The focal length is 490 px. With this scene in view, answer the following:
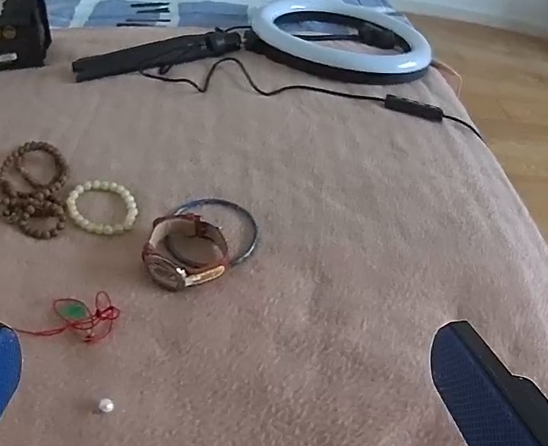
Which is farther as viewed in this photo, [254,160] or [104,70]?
[104,70]

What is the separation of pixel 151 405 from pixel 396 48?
0.585 metres

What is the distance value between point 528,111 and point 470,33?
53.4 centimetres

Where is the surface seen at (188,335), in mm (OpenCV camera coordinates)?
(-53, 72, 303)

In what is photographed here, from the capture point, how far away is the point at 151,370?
0.282m

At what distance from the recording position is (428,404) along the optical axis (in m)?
0.282

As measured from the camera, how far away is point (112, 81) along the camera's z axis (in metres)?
0.515

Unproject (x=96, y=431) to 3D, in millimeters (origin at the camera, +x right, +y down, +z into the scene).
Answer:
(-98, 121, 248)

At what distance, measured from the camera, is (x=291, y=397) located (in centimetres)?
28.0

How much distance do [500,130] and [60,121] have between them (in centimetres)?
106.9

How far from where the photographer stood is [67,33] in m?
0.585

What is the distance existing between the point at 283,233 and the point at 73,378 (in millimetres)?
187

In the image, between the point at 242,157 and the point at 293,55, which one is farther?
the point at 293,55

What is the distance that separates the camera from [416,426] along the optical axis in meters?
0.271

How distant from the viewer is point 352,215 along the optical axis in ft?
1.293

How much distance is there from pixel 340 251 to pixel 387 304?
5.6cm

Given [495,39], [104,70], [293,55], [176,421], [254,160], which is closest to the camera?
[176,421]

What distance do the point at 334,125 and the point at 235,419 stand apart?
318 mm

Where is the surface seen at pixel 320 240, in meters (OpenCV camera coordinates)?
(0.036, 0.013, 0.372)

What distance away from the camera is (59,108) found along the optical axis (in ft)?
1.531

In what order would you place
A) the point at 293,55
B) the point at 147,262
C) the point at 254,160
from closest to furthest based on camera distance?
the point at 147,262 < the point at 254,160 < the point at 293,55

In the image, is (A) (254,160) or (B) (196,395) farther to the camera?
(A) (254,160)

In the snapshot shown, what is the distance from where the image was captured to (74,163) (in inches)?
16.00
